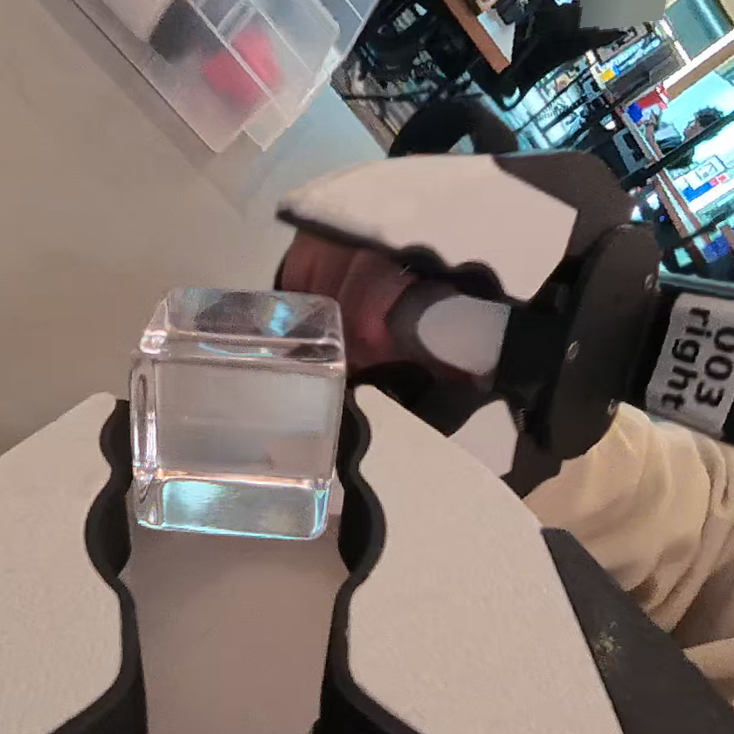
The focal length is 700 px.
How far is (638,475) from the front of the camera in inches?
15.50

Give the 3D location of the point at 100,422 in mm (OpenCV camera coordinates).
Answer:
(-43, 9, 108)

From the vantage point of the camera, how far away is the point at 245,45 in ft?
1.331

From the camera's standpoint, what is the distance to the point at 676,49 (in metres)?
3.856

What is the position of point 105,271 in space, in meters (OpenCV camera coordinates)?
(-0.115, -0.041, 0.298)

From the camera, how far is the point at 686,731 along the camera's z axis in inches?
2.75

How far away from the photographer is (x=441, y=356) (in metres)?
0.233

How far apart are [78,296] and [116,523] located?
205 mm

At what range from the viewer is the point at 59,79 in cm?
35.1

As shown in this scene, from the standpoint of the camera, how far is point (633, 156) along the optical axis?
4.399 meters

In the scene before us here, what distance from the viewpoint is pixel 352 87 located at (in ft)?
11.369

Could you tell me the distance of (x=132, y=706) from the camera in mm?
66

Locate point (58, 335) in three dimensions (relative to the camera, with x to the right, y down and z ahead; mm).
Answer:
(-118, -11, 253)
